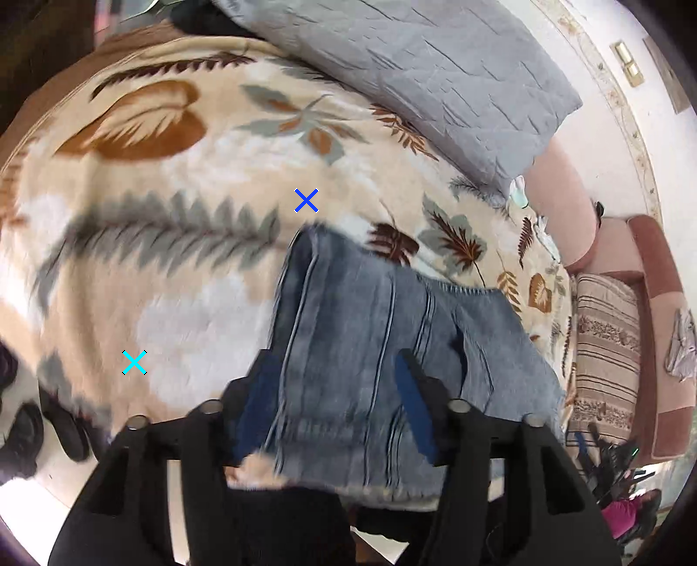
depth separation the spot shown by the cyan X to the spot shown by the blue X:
0.089 meters
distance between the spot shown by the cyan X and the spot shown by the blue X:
0.191 meters
